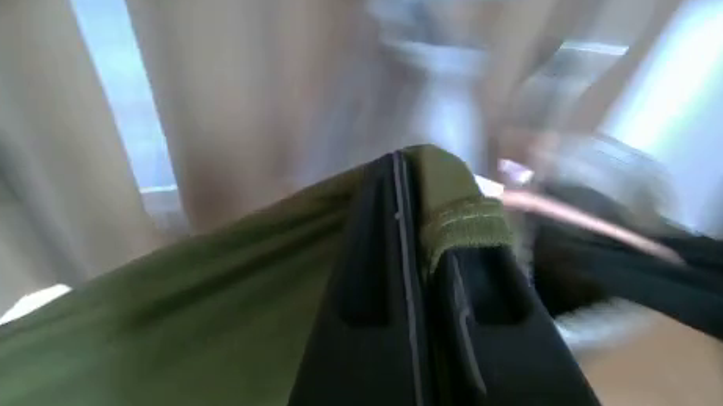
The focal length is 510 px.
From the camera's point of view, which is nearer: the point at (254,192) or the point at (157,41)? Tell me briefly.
The closer one is the point at (157,41).
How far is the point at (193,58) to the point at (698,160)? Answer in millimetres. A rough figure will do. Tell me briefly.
roughly 1416 mm
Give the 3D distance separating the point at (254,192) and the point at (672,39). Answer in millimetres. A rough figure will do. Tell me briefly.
1072 mm or so.
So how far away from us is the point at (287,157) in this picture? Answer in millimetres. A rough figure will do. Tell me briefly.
Roughly 1062 mm from the viewpoint.
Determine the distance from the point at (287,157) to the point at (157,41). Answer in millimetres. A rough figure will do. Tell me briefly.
371 mm
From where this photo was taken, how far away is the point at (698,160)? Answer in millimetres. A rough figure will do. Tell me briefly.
Approximately 1465 mm.
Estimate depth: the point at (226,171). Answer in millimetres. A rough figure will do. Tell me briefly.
It's about 1025 mm away.
